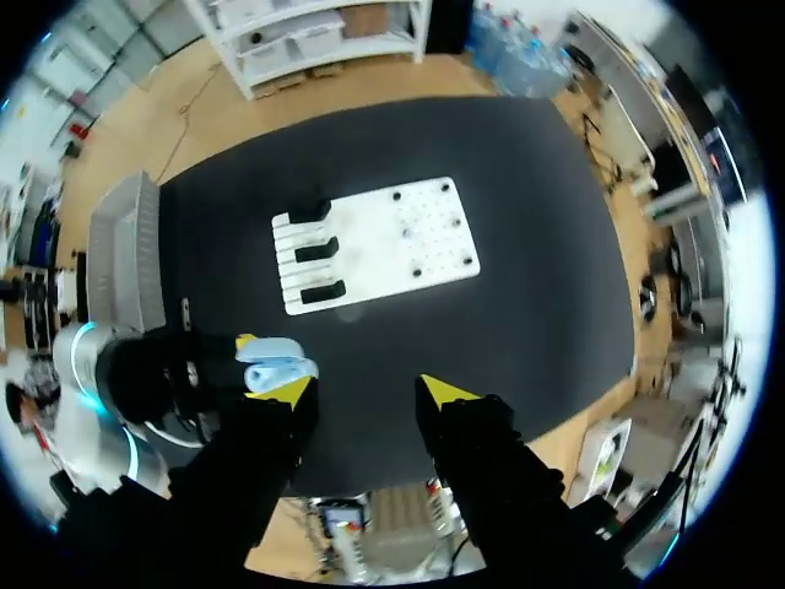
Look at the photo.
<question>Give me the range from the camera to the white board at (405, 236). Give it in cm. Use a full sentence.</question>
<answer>In camera coordinates, the white board at (405, 236) has a depth of 37.4 centimetres.</answer>
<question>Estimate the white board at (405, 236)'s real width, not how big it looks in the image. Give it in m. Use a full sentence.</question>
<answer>The white board at (405, 236) is roughly 0.160 metres across.</answer>
